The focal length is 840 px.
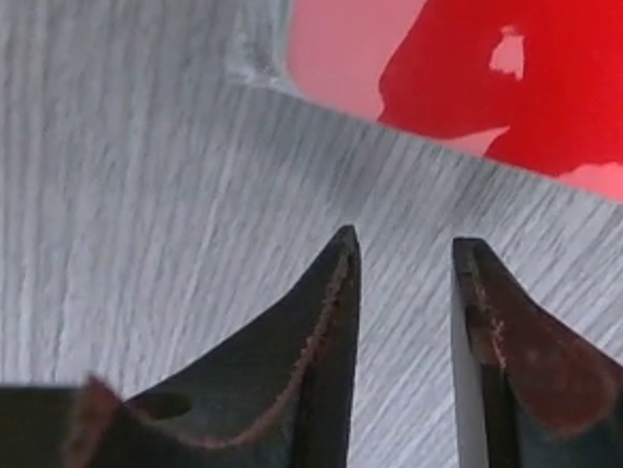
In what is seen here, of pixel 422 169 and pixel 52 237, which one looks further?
pixel 52 237

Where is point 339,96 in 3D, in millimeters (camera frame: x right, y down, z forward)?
(4, -21, 127)

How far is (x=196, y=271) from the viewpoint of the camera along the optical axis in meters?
0.18

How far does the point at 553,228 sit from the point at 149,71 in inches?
3.01

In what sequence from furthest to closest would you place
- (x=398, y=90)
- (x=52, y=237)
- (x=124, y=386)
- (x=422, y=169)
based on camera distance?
1. (x=124, y=386)
2. (x=52, y=237)
3. (x=422, y=169)
4. (x=398, y=90)

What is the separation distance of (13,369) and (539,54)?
0.560 feet

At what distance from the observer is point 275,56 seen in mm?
131

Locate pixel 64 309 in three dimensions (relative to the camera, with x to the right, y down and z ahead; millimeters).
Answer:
(-55, 16, 202)

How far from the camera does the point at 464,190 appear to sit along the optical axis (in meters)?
0.15

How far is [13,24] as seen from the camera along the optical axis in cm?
13.7

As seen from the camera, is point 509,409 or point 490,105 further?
point 490,105

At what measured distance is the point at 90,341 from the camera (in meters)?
0.21

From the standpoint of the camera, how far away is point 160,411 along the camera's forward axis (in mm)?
78

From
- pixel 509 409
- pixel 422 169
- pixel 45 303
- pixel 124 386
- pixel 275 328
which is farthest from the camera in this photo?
pixel 124 386

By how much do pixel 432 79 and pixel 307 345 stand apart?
4.5 cm

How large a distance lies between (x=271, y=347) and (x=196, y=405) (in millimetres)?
17

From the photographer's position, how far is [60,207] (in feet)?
0.57

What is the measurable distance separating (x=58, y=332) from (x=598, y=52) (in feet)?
0.49

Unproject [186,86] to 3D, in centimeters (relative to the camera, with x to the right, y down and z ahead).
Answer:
(-2.0, -2.5, 14.0)

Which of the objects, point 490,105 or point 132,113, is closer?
point 490,105

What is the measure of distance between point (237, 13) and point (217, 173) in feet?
0.12

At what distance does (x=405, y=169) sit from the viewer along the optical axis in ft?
0.48

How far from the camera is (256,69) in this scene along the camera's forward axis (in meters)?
0.13
